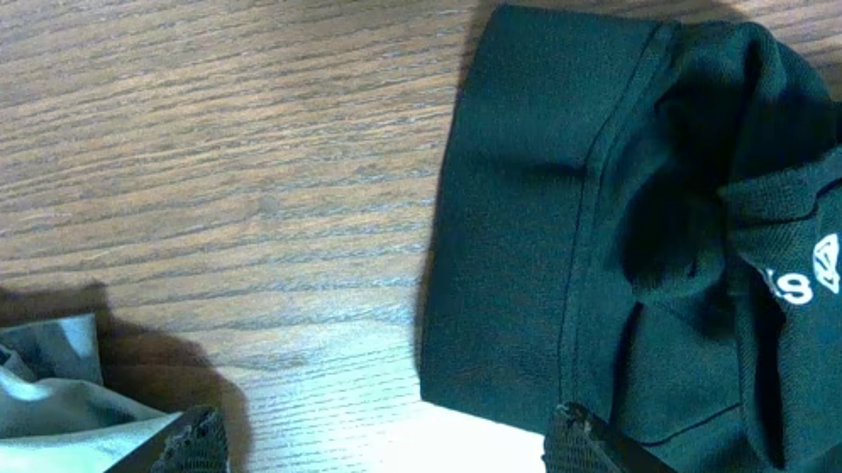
How much more must the gripper move forward for its fingers to be level with the dark fabric @ (663, 183) (centimetres)?
14.3
How much lateral travel brings the tool tip in line with the dark fabric @ (663, 183) (centimetres)? Use signs: + is right.
11.5
